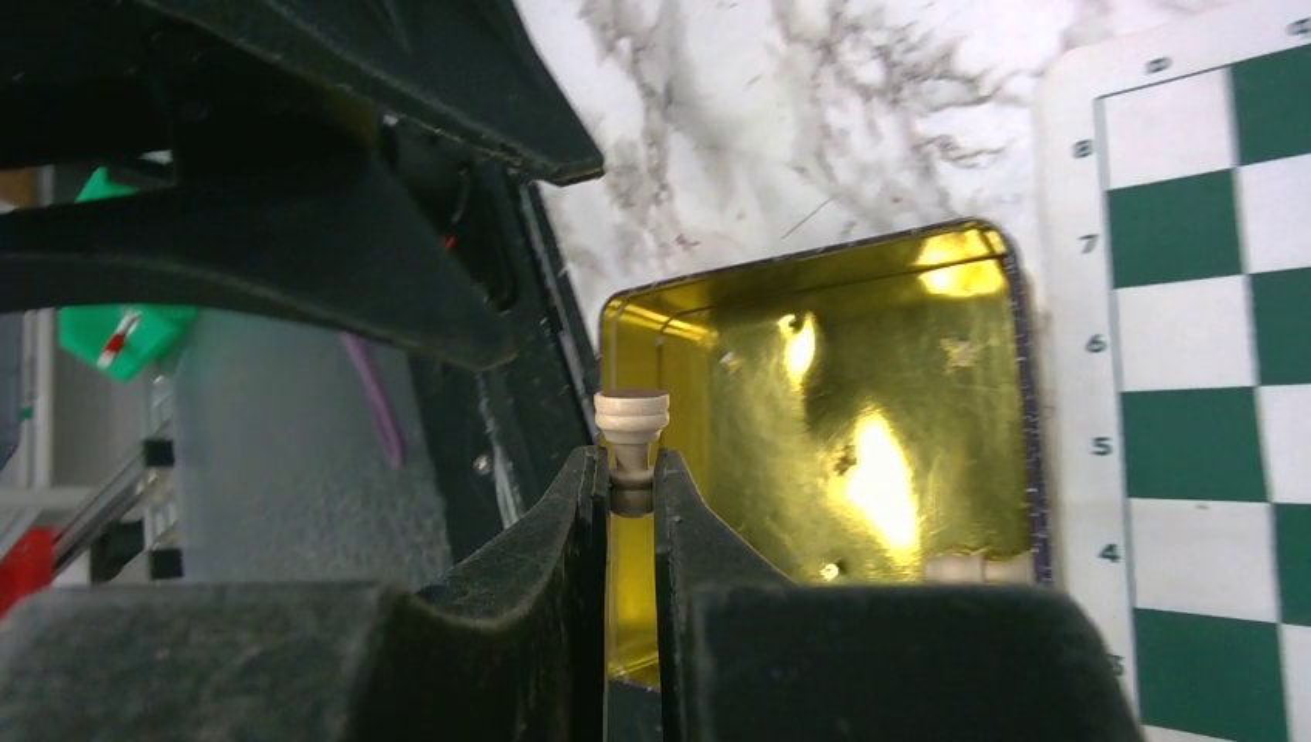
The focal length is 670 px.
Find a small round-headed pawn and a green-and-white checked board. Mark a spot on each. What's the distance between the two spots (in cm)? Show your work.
Small round-headed pawn: pixel (629, 408), depth ≈ 14.1 cm
Green-and-white checked board: pixel (1177, 104), depth ≈ 23.4 cm
Offset across the image ≈ 21.5 cm
Depth offset = 23.4 - 14.1 = 9.3 cm
Total distance = √(offset across the image² + depth offset²) = √(21.5² + 9.3²) = 23.4 cm
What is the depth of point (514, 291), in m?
0.42
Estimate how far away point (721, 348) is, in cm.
32.6
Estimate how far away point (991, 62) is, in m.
0.27
